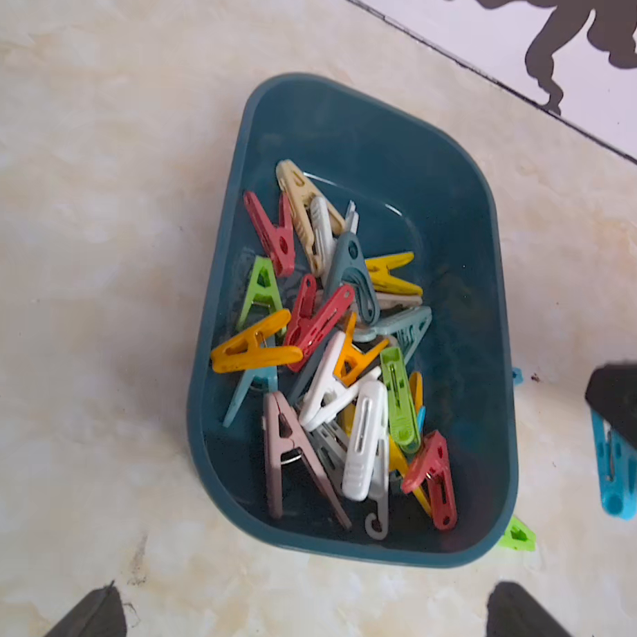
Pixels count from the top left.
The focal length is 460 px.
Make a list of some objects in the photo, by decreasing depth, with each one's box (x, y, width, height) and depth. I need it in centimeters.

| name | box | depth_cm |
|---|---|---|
| dark teal plastic basket | [187, 74, 332, 493] | 32.5 |
| yellow clothespin | [366, 252, 57, 44] | 30.7 |
| yellow clothespin | [276, 160, 69, 117] | 30.0 |
| white clothespin | [308, 194, 28, 87] | 29.6 |
| green clothespin | [499, 515, 38, 36] | 29.0 |
| red clothespin | [243, 191, 52, 87] | 28.2 |
| green clothespin | [236, 256, 48, 74] | 26.9 |
| orange clothespin | [334, 311, 55, 74] | 26.4 |
| red clothespin | [284, 274, 71, 98] | 25.8 |
| green clothespin | [379, 346, 42, 108] | 25.6 |
| yellow clothespin | [211, 310, 92, 63] | 25.0 |
| red clothespin | [401, 431, 56, 100] | 24.6 |
| white clothespin | [299, 330, 81, 100] | 24.3 |
| red clothespin | [263, 391, 88, 139] | 23.8 |
| white clothespin | [341, 380, 46, 121] | 23.1 |

